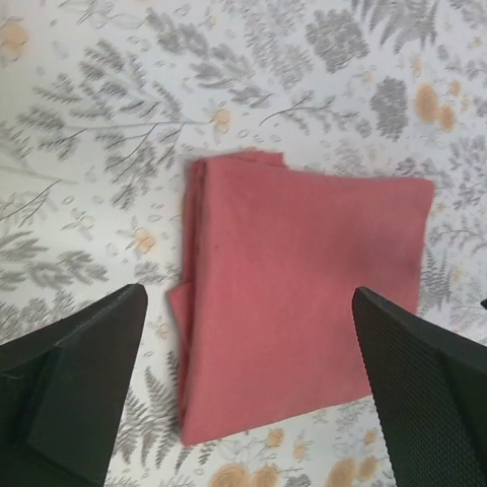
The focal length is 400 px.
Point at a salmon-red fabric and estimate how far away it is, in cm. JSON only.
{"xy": [281, 242], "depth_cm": 31.5}
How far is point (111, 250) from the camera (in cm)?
26.6
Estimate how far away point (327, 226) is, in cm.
34.0
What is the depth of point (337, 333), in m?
0.36
